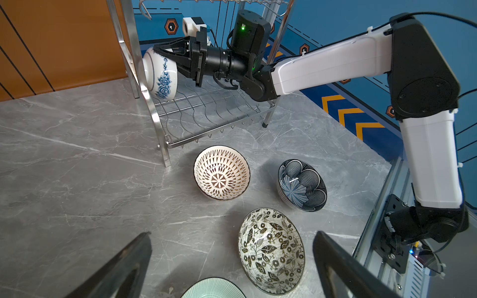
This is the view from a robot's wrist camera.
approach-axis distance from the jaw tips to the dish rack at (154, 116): 213 mm
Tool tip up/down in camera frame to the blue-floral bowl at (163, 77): up
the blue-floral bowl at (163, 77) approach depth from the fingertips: 306 mm
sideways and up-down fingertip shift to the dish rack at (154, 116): 133 mm left, then 2 mm up
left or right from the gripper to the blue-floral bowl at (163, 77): left
